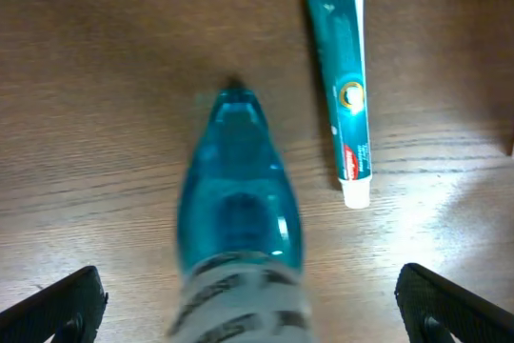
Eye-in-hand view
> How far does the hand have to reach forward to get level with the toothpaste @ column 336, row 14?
126 millimeters
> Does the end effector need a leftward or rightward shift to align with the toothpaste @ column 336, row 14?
right
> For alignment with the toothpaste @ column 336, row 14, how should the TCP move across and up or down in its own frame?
47 millimeters to the right; 76 millimeters up
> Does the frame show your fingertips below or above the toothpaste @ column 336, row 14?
below
